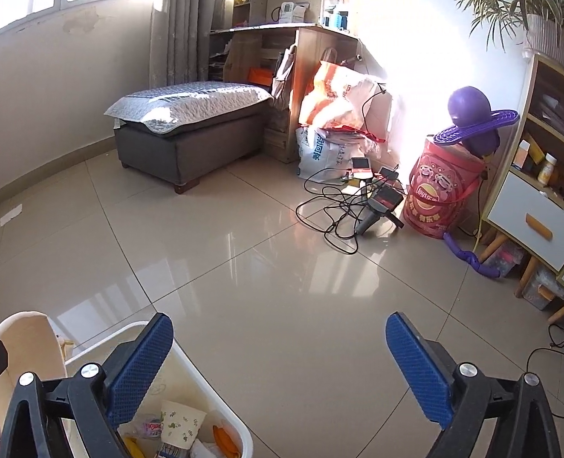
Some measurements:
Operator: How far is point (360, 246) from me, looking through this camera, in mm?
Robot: Somewhere near 836 mm.
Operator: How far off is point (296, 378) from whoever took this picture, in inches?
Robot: It's roughly 19.2 in from the lens.
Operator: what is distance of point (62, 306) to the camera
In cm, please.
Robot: Its depth is about 53.0 cm.
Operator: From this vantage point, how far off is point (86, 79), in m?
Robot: The depth is 1.060 m.
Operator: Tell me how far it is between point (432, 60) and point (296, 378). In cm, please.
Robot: I get 123.5 cm.
